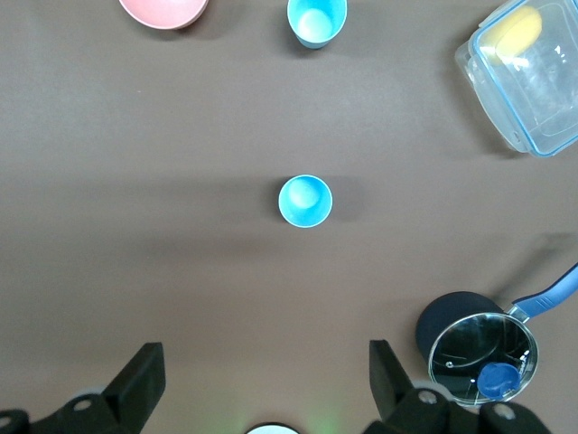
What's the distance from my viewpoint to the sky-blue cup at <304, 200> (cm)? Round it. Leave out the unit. 57
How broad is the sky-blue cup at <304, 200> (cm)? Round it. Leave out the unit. 8
